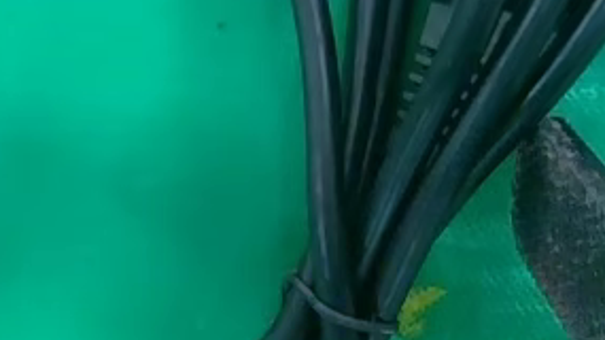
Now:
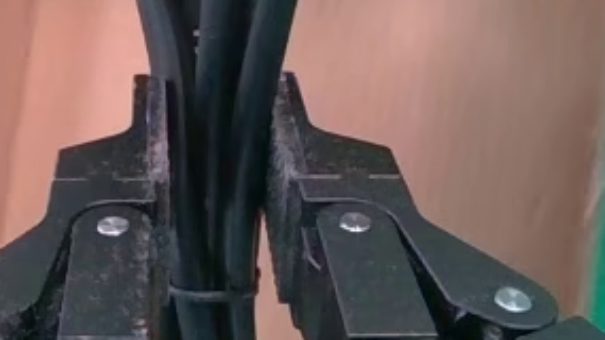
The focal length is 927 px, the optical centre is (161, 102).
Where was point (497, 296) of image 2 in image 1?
on the gripper
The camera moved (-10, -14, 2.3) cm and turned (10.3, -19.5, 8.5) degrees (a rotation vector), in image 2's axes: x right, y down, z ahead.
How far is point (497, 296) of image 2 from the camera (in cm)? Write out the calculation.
Match in image 1: it moves with the camera, so can't triangulate
Depth: about 10.9 cm
